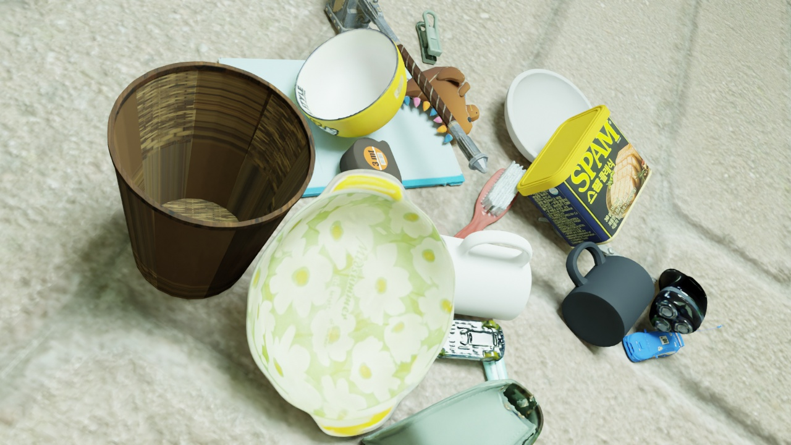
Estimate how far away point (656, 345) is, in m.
0.63
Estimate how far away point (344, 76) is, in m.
0.57
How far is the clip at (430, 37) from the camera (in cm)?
75.6
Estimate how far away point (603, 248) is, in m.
0.69
